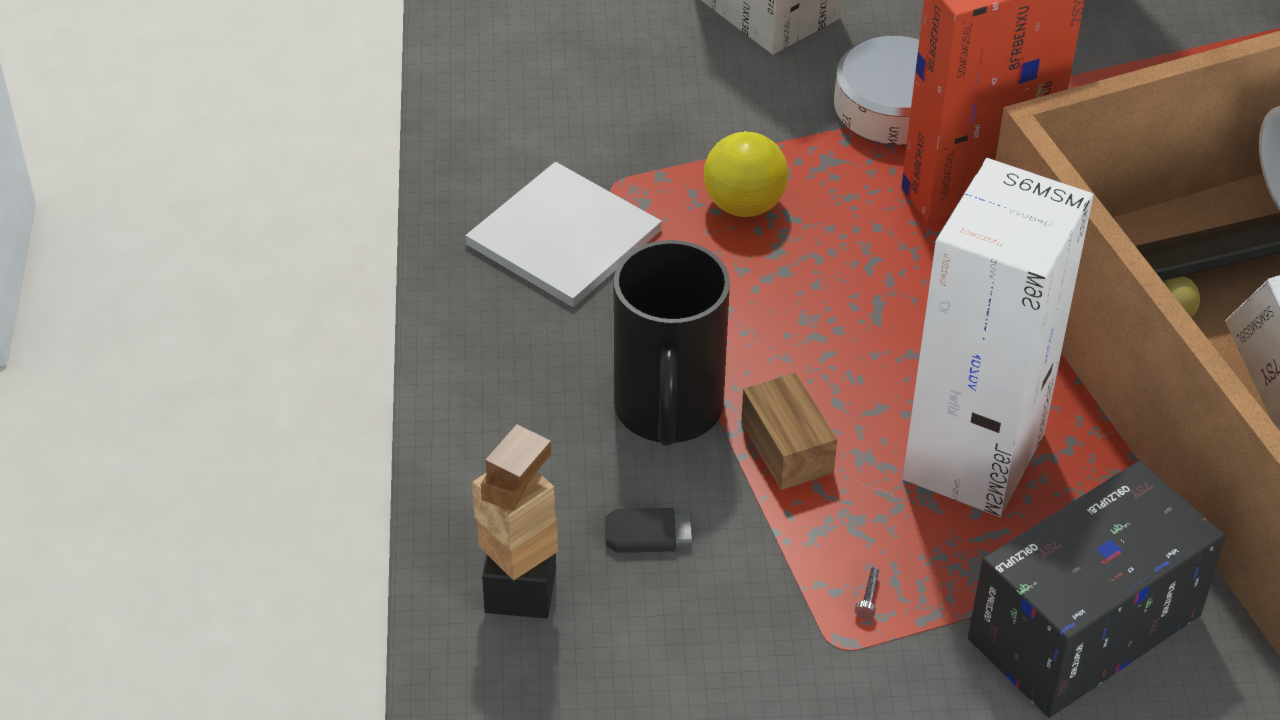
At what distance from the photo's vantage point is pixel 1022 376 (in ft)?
4.310

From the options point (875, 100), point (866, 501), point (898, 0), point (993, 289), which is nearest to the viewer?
point (993, 289)

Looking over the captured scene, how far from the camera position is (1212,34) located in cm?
171.5

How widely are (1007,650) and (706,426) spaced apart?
9.64 inches

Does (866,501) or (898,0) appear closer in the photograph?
(866,501)

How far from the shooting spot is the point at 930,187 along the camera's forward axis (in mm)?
1555

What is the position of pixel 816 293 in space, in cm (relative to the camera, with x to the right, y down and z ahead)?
(11.5, -4.4, 153.1)

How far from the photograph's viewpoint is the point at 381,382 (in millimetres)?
2536

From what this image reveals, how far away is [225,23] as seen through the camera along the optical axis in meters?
2.947

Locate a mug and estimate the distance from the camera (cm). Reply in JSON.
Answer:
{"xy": [670, 353], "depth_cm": 136.6}

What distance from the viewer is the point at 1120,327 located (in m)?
1.410

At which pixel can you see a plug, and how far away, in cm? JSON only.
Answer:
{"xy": [647, 530], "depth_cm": 138.6}

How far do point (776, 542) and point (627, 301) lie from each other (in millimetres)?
169

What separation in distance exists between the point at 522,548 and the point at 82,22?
1.834 m

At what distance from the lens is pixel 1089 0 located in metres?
1.741

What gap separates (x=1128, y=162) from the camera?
1543 mm

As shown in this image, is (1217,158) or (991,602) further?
(1217,158)

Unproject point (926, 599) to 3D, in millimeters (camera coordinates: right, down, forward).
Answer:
(167, 139, 1363)

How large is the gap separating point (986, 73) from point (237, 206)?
1407 mm
